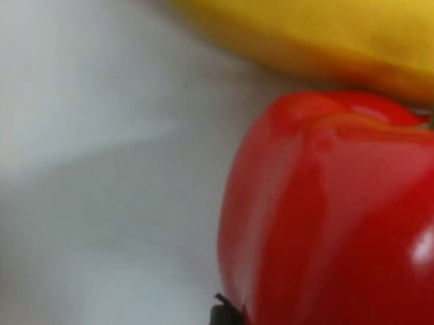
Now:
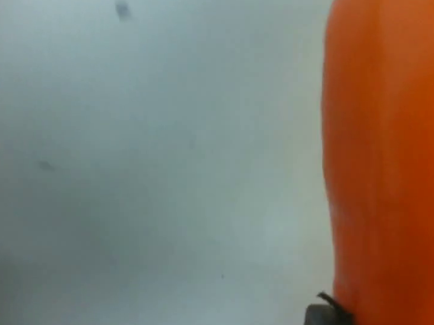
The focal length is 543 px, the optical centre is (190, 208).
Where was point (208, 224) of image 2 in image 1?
out of view
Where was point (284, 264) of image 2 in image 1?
out of view
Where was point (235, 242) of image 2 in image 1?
out of view
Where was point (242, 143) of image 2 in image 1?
out of view
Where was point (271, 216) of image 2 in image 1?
out of view
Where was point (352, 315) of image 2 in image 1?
on the gripper
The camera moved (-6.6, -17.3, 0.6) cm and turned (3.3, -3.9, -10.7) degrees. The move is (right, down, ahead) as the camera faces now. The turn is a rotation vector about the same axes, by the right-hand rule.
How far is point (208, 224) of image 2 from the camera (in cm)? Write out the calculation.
Same point in image 1: out of view, so can't triangulate
Estimated depth ≈ 15.3 cm
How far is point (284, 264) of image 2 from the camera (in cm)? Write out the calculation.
Same point in image 1: out of view, so can't triangulate
Estimated depth ≈ 15.1 cm
